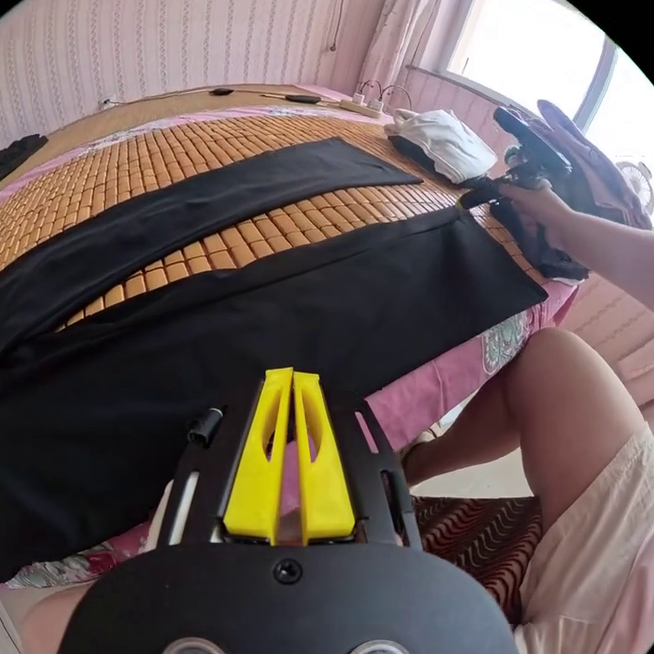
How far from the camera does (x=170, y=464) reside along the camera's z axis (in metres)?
0.153

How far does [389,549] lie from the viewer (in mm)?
44

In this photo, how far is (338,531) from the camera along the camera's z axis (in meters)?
0.053

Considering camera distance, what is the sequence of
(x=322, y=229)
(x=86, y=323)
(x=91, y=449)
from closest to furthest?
(x=91, y=449) < (x=86, y=323) < (x=322, y=229)

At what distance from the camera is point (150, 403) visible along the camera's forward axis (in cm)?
17.1

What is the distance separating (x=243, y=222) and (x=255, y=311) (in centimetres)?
15.9

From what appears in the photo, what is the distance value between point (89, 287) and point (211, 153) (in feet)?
1.339

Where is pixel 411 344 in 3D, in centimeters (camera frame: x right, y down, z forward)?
(9.6, 1.8, 28.3)

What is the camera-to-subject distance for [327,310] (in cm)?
27.1

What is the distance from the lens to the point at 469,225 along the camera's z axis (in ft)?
1.693

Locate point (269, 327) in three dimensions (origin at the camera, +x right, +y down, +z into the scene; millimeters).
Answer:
(-54, 0, 241)

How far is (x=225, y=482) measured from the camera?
61 mm

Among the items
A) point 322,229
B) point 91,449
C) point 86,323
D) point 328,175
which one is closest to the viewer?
point 91,449

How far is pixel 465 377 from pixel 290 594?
12.92 inches

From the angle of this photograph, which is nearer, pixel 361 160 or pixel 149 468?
pixel 149 468

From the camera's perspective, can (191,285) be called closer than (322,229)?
Yes

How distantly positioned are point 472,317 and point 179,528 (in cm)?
39.7

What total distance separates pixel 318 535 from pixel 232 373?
6.83 inches

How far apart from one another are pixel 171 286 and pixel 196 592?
0.266m

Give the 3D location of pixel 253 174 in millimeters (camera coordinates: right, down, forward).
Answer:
(-121, -273, 407)

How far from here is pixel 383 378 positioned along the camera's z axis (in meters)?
0.250

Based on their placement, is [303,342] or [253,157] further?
[253,157]

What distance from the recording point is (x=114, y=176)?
36.5 cm
